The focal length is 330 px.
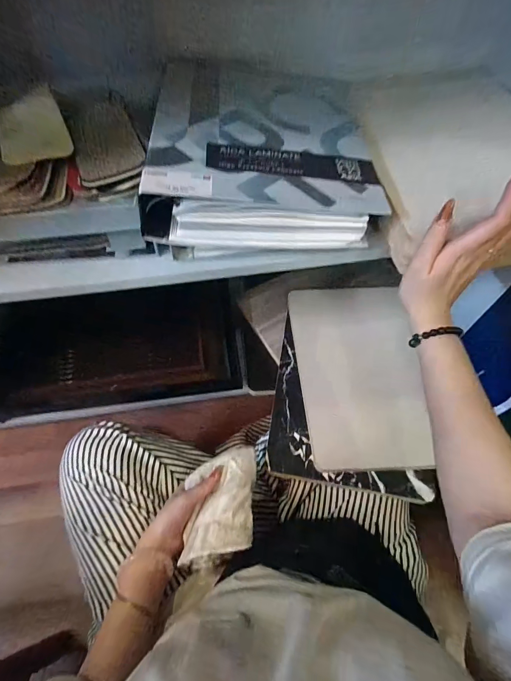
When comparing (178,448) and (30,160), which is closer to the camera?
(30,160)

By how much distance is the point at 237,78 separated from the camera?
48.4 cm

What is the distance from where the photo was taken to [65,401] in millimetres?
581

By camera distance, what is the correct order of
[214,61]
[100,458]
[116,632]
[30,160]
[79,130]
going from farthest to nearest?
1. [214,61]
2. [100,458]
3. [79,130]
4. [30,160]
5. [116,632]

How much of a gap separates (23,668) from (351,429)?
56.0 centimetres

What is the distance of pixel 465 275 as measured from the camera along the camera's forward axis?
1.178 ft

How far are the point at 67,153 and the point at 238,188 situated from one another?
233 millimetres

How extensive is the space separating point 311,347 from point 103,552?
17.86 inches

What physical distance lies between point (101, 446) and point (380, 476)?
0.42m

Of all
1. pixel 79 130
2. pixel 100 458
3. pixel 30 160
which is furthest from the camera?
pixel 100 458

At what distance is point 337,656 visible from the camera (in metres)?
0.21

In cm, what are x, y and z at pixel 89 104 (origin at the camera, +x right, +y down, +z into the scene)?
(-22.2, -31.4, 44.6)

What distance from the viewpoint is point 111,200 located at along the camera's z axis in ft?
1.33

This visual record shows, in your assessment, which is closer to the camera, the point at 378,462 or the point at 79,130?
the point at 79,130

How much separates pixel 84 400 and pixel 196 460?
0.796 ft

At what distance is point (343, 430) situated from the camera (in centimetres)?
53.2

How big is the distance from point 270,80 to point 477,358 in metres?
0.55

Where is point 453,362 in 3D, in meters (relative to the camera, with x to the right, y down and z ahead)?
(0.202, 0.024, 0.348)

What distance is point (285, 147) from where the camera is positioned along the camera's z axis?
1.301ft

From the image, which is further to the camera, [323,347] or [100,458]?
[323,347]

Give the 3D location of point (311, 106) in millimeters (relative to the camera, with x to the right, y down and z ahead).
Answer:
(73, -310, 457)

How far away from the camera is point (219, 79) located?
0.48 m

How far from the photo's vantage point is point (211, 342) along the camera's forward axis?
680 mm
